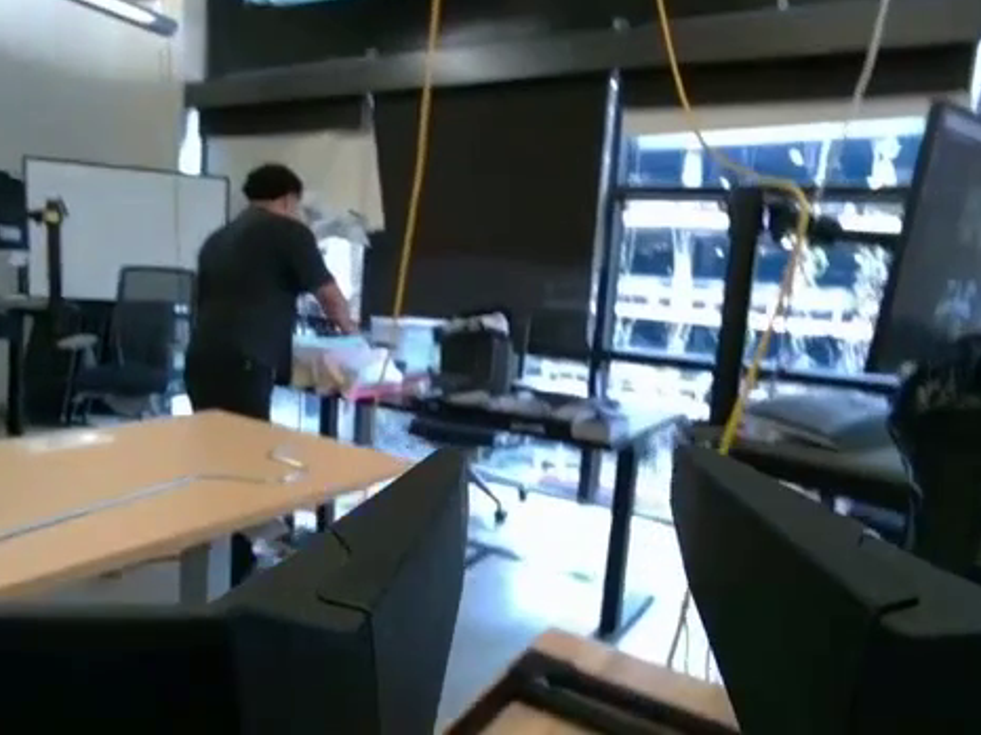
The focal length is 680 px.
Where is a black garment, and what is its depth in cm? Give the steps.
Position in the image: (262, 260)
Edges: (235, 353), (282, 218)
Size in pixels = √((282 - 235)² + (353 - 218)²) = 143 px
Real size ≈ 45.6 cm
Depth = focal length · real size / size in pixels = 680 · 45.6 / 143 = 216.8 cm
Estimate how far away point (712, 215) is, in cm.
348.9
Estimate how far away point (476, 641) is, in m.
2.391
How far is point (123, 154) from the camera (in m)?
4.366
